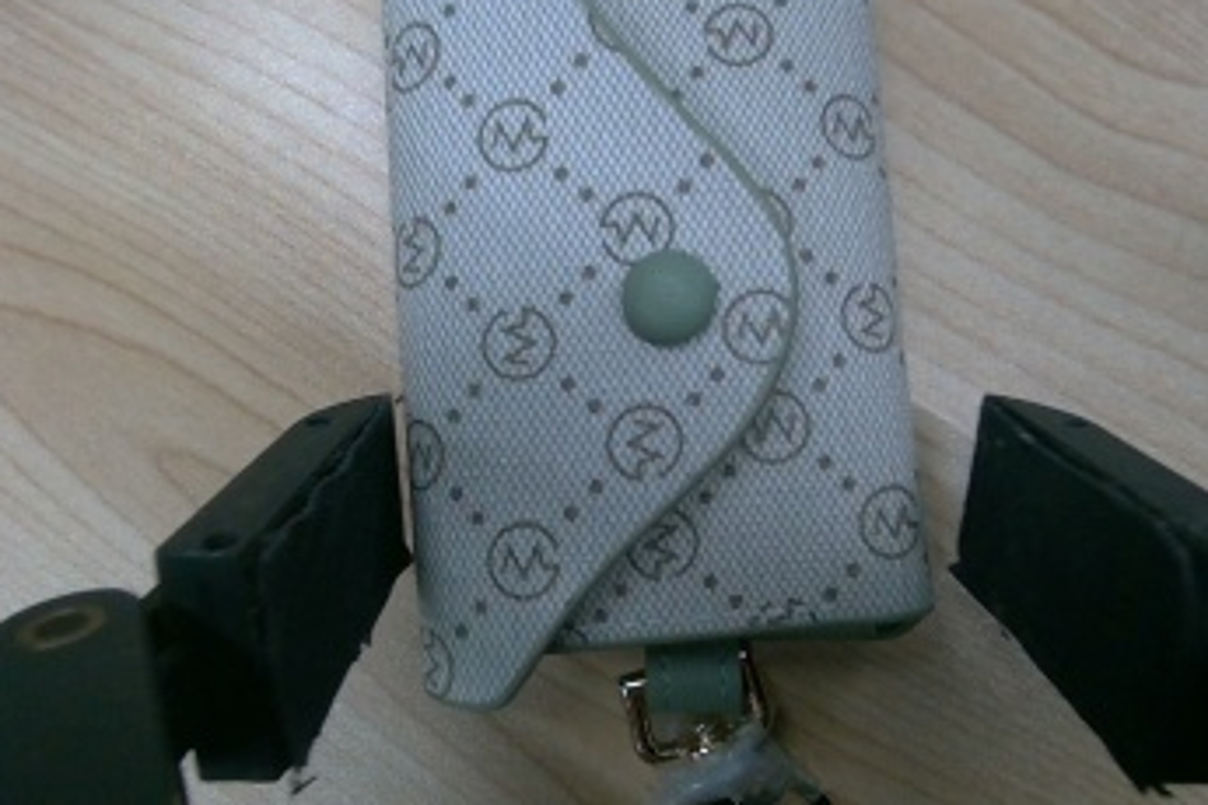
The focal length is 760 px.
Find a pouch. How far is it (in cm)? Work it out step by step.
Position in the image: (649, 299)
Endpoints: (405, 340), (898, 302)
Span in pixels = √((898 - 405)² + (340 - 302)²) = 494 px
Physical span ≈ 5.8 cm
Distance = focal length · physical span / span in pixels = 760 · 5.8 / 494 = 8.9 cm
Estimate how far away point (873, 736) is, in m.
0.106
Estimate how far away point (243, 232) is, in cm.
11.4
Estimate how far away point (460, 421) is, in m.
0.088
